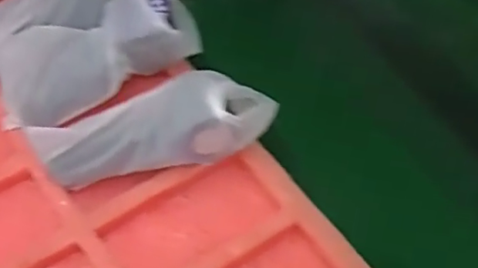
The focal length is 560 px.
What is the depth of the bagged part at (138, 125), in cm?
44.7
